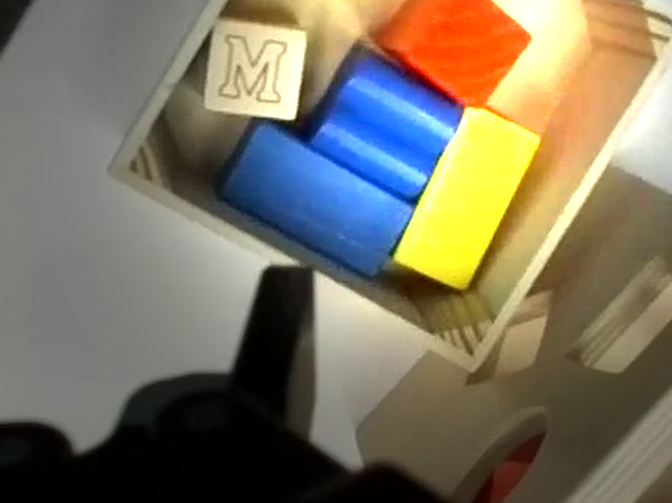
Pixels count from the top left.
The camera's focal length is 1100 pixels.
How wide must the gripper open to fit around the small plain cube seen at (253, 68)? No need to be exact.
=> Approximately 0.03 m.
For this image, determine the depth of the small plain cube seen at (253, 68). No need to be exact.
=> Approximately 0.35 m.
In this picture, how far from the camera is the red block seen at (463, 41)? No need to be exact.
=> Approximately 0.34 m.
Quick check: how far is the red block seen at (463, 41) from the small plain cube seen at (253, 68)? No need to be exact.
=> Approximately 0.07 m.
